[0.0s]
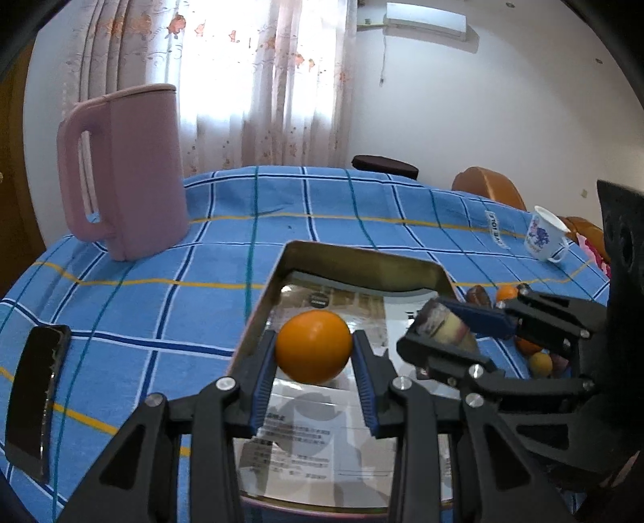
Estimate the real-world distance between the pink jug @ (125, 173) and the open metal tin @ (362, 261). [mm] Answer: 278 mm
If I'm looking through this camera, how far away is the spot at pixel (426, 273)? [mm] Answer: 214 mm
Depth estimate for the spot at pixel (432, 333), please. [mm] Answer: 116 mm
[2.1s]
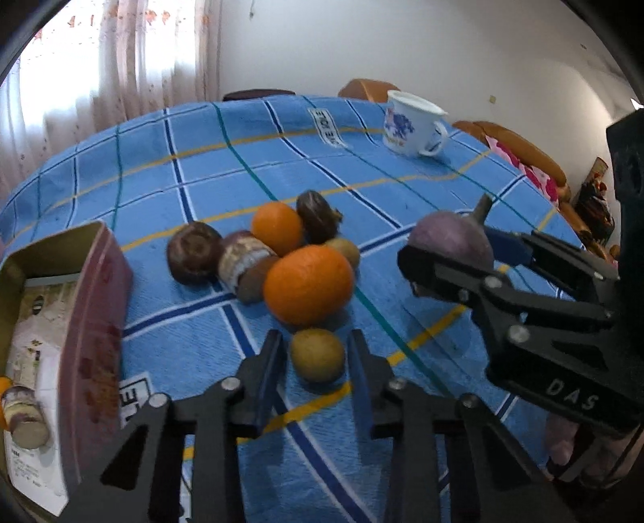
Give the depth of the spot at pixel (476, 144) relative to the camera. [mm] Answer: 337 mm
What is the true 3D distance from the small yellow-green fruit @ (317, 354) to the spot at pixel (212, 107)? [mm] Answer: 352 mm
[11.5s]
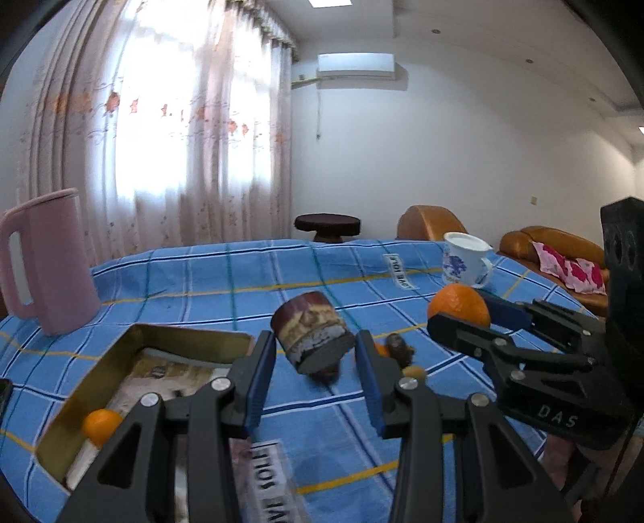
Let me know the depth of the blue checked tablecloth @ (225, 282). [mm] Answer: 393 mm
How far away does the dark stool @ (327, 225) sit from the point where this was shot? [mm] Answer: 2046 mm
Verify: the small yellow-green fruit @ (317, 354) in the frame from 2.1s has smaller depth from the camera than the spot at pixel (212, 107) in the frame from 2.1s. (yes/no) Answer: Yes
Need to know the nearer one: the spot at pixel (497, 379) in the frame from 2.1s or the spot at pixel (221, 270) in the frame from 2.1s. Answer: The spot at pixel (497, 379) in the frame from 2.1s
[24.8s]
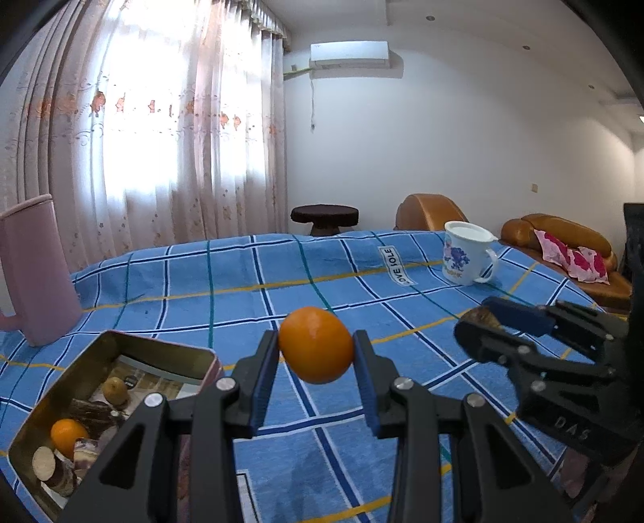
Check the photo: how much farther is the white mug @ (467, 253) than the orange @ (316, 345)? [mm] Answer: 253 mm
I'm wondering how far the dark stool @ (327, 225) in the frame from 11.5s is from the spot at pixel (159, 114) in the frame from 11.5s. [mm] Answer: 1539 mm
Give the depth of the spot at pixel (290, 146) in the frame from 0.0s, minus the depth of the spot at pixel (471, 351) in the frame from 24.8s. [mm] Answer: 1395 mm
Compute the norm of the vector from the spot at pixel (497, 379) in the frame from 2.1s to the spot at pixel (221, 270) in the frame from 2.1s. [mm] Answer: 134 mm
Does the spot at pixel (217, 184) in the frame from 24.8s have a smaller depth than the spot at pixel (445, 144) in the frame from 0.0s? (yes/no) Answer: Yes
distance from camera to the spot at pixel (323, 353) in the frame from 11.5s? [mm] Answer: 104 mm
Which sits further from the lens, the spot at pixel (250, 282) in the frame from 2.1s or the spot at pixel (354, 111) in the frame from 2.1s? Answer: The spot at pixel (354, 111) in the frame from 2.1s
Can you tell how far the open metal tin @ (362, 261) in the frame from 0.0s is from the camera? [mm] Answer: 223 mm
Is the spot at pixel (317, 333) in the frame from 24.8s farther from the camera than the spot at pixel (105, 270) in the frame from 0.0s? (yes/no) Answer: No
